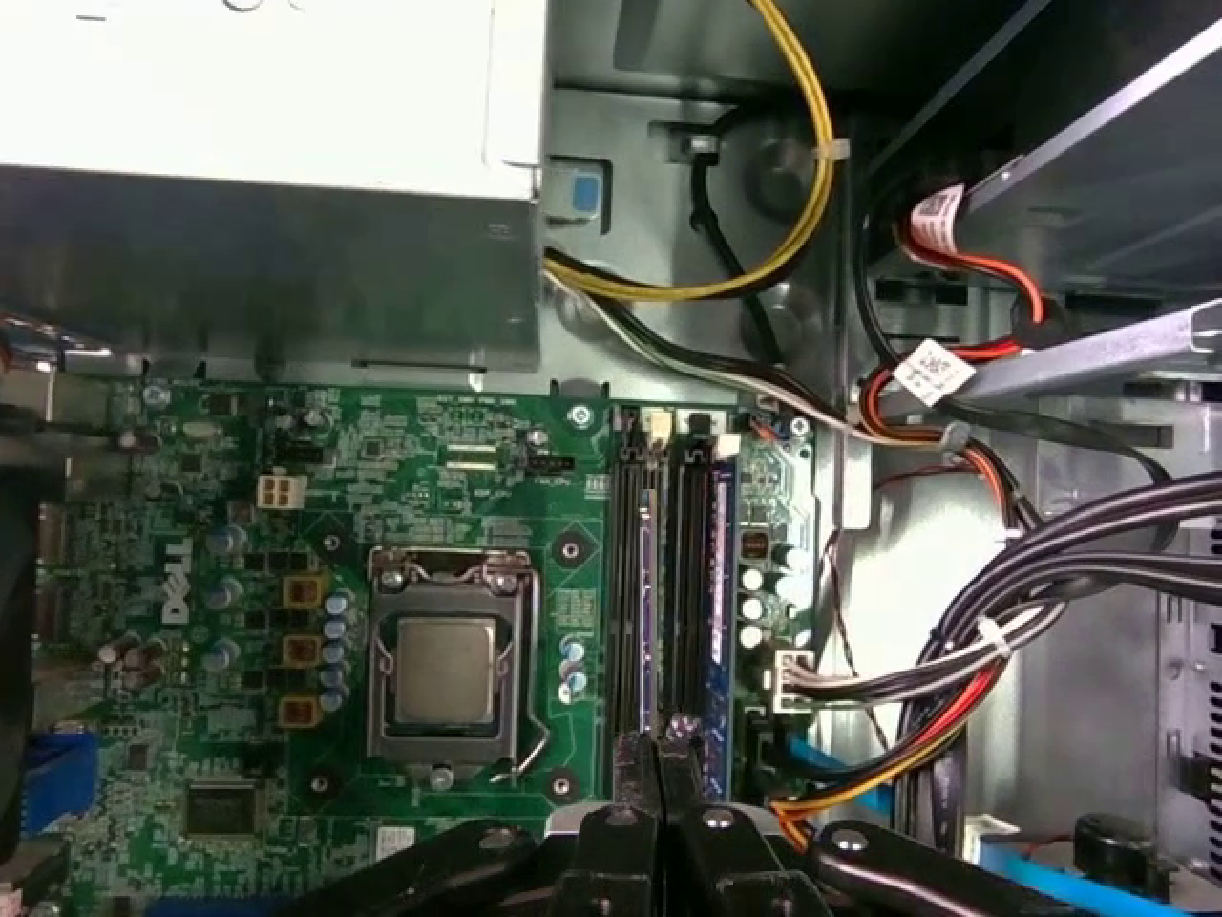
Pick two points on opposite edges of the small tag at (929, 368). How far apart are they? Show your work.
Physical span ≈ 1.4 cm
Endpoints: (912, 351), (954, 393)
Span in the image = √((954 − 912)² + (393 − 351)²) = 59 px
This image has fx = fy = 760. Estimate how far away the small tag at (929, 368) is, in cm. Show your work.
Depth = focal length × physical span ÷ span in the image = 760 × 1.4 ÷ 59 = 18.0 cm
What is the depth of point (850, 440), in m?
0.258
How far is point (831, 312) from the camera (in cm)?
26.5
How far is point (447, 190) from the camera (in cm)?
10.3
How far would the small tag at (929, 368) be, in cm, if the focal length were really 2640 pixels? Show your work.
Depth = focal length × physical span ÷ span in the image = 2640 × 1.4 ÷ 59 = 62.6 cm
